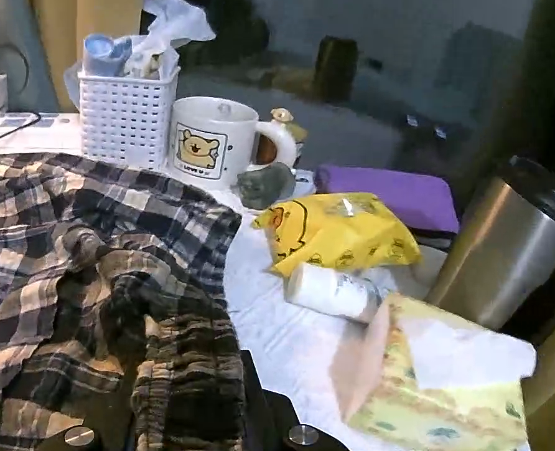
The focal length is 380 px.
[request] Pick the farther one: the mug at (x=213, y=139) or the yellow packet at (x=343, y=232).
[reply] mug
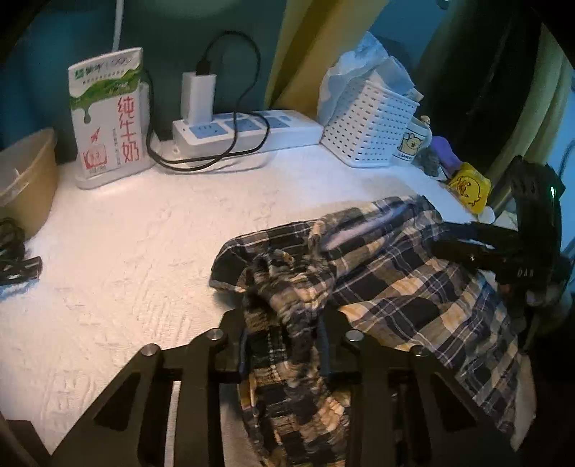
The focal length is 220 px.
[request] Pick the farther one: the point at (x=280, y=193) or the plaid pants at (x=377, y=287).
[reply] point at (x=280, y=193)
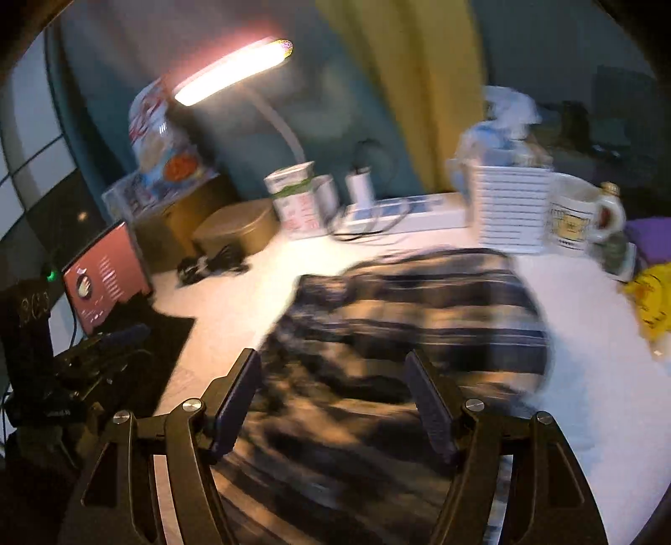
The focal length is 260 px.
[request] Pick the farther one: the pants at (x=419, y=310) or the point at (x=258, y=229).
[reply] point at (x=258, y=229)
